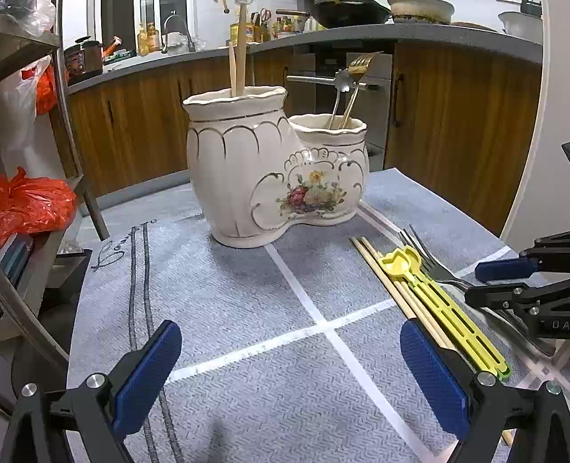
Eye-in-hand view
Prompt: How far from the camera would you say the surface at <380, 134> is, in millimeters? No need to be exact. Spell it out.
Response: seven hundred thirty-one millimetres

Prompt: Would you say the surface at <174, 401> or the surface at <188, 111> is farther from the camera?
Response: the surface at <188, 111>

Prompt: what depth is the surface at <215, 30> at
Use millimeters. No need to be exact. Spell it out.
Response: one thousand five hundred sixty-four millimetres

Prompt: How much distance separates the camera from the surface at <275, 444>, in millimeters? No need to be exact. Spell it out.
Response: one hundred nine millimetres

Prompt: What's the camera's distance to the surface at <105, 105>, in millimeters? No need to be exact. Spell it out.
Response: one thousand one hundred eighteen millimetres

Prompt: What's the distance between the surface at <380, 134> and the surface at <174, 401>, in millimeters? No need to be exact. Spell it out.
Response: seven hundred ninety-four millimetres

